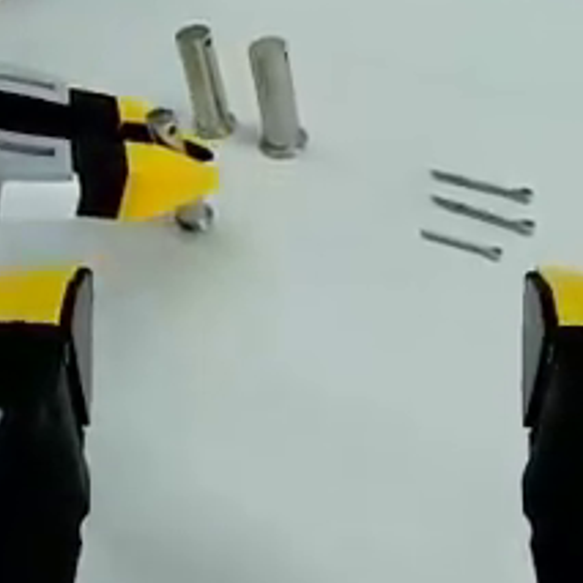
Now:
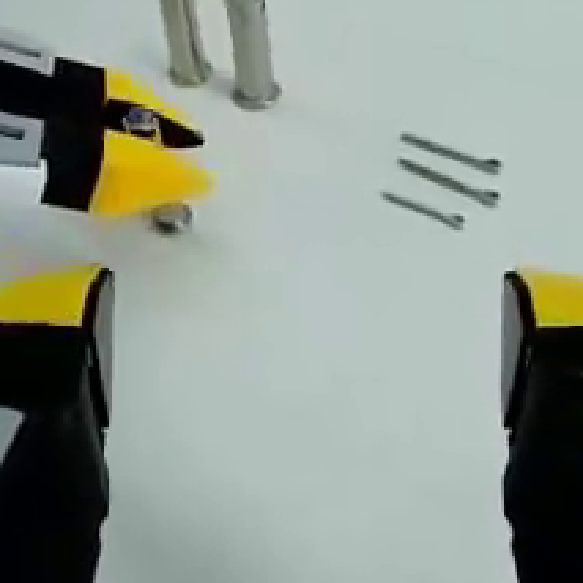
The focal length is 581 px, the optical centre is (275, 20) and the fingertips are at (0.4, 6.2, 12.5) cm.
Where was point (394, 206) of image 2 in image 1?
[431, 243]
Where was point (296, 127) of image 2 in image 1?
[326, 170]
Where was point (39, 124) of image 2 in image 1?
[67, 143]
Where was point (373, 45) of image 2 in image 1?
[394, 83]
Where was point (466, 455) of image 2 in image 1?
[484, 465]
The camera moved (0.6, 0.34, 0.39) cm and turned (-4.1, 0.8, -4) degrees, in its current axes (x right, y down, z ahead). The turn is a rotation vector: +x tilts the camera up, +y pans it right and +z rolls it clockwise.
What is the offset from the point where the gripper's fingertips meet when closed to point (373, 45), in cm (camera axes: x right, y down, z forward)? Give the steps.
Match in image 1: (394, 83)
Lens distortion: small
Without the rotation = (394, 83) rotated by (4.1, -0.8, 4) degrees = (382, 49)
Shift in x = 382 - 373 = 9 px, too small to triangulate
Depth by eye ≈ 35.5 cm
Right of the camera = (x - centre x) × depth / focal length = (373 - 275) × 35.5 / 581 = 6.0 cm
Down from the camera = (y - centre y) × depth / focal length = (45 - 20) × 35.5 / 581 = 1.5 cm
Offset = (right, down, depth) - fingertips = (6.0, 1.5, 35.5) - (0.4, 6.2, 12.5) = (5.6, -4.7, 23.0) cm
Between the fingers? no
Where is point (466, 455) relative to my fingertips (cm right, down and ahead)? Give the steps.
Match in image 1: (484, 465)
Lens distortion: too large to triangulate
Depth by eye ≈ 14.3 cm
Right of the camera ≈ 6.3 cm
Down from the camera ≈ 14.3 cm
Offset = (right, down, depth) - fingertips = (6.3, 14.3, 14.3) - (0.4, 6.2, 12.5) = (5.9, 8.1, 1.8) cm
Between the fingers? no
